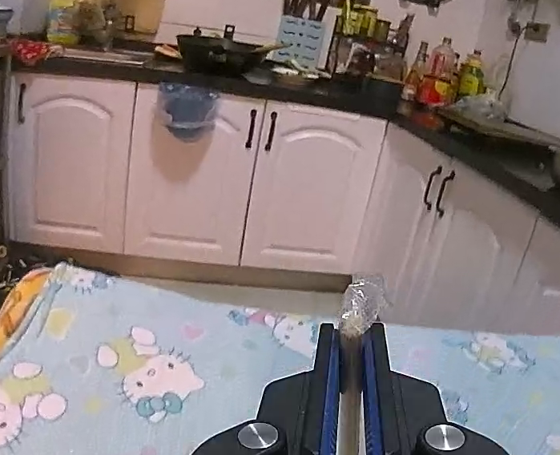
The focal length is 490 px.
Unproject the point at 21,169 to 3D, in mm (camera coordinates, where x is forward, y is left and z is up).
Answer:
(1465, 859, 185)

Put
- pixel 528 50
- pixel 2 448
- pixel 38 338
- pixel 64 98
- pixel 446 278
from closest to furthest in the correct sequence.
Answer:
1. pixel 2 448
2. pixel 38 338
3. pixel 446 278
4. pixel 64 98
5. pixel 528 50

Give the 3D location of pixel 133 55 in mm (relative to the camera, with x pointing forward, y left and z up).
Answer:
(1621, 530, 597)

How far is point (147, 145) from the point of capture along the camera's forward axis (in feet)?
4.940

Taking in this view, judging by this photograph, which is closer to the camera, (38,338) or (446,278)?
(38,338)

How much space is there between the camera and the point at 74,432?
1.237 ft

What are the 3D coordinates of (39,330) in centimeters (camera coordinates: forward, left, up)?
(48.1, 26.2, -10.9)

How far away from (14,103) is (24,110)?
0.137ft

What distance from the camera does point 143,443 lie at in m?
0.385

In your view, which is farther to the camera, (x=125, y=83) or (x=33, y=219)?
(x=33, y=219)

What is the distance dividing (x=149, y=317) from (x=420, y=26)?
1.891m

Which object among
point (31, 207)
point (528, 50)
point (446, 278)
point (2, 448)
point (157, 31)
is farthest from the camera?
point (157, 31)

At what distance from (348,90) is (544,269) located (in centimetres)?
109.9

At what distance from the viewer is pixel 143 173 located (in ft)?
5.062

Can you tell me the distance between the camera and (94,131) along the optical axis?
1.462 m

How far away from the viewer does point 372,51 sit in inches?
75.79

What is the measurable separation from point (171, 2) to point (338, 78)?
76.0cm

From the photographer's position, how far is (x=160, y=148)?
4.977ft

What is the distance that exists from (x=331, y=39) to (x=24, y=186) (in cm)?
133.6

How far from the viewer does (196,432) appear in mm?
410

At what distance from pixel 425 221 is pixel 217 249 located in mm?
734

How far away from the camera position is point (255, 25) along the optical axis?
1920 mm

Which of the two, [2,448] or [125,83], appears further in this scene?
[125,83]
